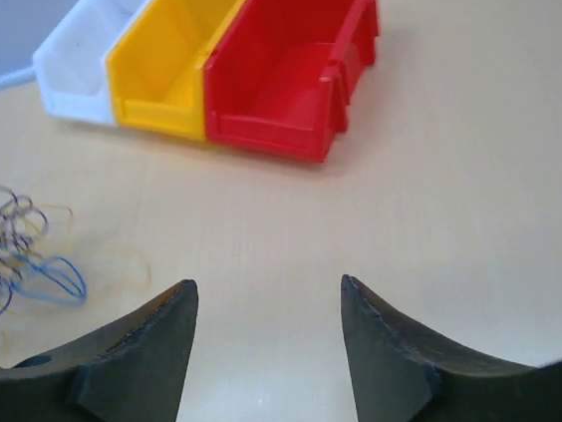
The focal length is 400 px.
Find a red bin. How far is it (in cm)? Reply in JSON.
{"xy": [283, 72], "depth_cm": 42.2}
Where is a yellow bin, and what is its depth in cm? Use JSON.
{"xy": [156, 60], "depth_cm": 43.9}
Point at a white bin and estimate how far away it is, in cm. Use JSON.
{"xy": [71, 70], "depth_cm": 47.6}
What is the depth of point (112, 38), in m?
0.513
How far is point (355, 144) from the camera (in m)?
0.361
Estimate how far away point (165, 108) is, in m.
0.383
